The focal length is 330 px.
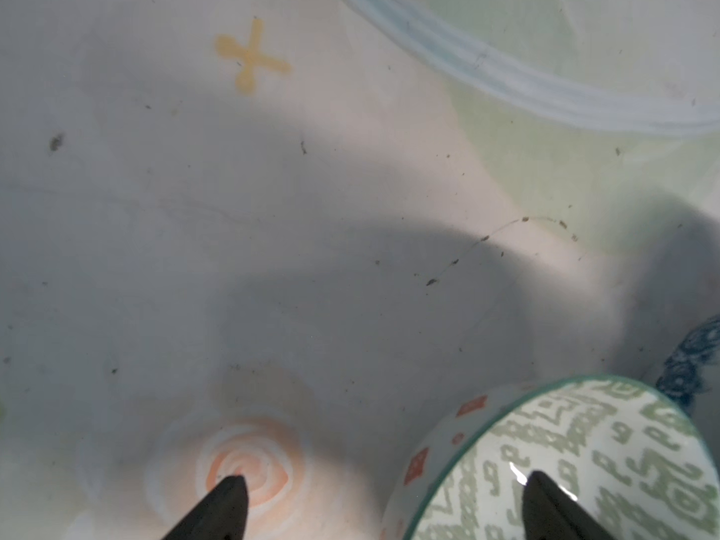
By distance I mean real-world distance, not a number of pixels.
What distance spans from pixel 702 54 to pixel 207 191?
26.0 cm

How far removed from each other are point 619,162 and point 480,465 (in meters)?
0.149

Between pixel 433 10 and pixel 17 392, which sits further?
pixel 433 10

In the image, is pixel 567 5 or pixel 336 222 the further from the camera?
pixel 567 5

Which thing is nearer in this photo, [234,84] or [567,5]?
[234,84]

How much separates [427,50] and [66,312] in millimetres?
156

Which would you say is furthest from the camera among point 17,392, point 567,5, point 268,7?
point 567,5

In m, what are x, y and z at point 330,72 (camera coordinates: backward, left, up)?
(-0.131, 0.011, 0.069)

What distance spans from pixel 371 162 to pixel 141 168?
7.7cm

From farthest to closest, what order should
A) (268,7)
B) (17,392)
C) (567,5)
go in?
1. (567,5)
2. (268,7)
3. (17,392)

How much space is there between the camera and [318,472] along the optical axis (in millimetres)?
123

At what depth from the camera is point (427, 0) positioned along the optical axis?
0.141 metres

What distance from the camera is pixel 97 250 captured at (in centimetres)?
11.2

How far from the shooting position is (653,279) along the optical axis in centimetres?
16.0

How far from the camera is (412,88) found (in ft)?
0.452

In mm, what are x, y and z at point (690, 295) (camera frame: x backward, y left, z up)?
(-167, -179, -13)

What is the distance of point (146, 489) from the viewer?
0.110 metres

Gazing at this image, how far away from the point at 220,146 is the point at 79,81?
4.2 centimetres

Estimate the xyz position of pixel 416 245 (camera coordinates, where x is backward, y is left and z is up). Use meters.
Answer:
(-0.135, -0.023, 0.009)

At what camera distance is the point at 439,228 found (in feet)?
0.449

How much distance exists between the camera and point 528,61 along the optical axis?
0.147 meters

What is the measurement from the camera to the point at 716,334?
4.86 inches

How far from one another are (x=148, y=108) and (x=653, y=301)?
232 mm
